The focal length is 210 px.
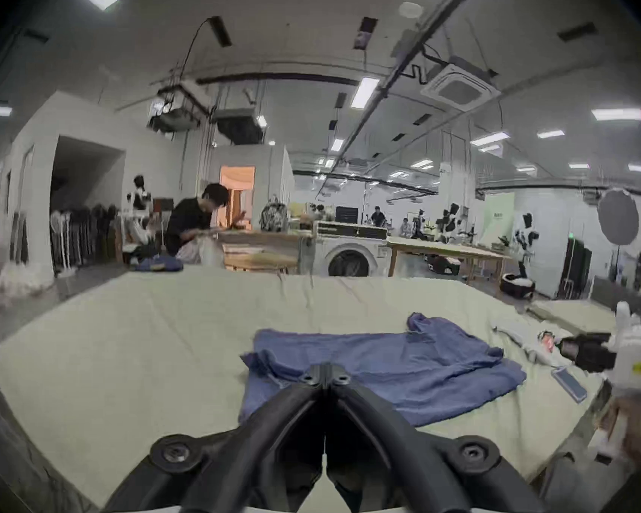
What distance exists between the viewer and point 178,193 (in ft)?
17.188

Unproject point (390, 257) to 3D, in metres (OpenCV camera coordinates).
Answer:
(0.634, 0.004, 1.884)

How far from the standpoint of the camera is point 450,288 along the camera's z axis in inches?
42.75

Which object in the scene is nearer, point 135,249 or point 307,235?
point 307,235

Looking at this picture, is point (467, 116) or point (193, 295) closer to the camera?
point (193, 295)

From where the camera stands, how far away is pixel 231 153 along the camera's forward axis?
19.457ft

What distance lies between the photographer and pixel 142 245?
9.281 ft

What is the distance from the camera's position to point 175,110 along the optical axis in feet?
12.153

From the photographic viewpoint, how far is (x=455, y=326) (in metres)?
0.585

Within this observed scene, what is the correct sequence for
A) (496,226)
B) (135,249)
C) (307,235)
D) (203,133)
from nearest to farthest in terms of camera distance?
(307,235) < (135,249) < (496,226) < (203,133)

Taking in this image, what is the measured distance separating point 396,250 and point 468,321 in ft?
3.859

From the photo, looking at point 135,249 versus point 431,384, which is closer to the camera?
point 431,384

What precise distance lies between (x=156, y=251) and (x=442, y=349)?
13.336 feet

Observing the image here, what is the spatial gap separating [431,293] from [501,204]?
16.417 ft

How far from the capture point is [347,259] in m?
1.759

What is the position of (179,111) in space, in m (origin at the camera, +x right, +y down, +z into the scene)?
(-3.471, -3.655, 3.770)

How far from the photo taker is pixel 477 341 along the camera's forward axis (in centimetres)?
50.1

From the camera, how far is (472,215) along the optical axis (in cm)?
588.6

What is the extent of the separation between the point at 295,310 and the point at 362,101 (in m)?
4.584

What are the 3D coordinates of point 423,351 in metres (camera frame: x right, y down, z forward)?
(0.276, 0.250, 0.491)

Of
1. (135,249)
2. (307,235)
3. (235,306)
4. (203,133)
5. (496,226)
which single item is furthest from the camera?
(203,133)

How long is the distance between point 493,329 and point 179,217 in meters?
2.134

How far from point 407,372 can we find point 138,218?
416.2 centimetres
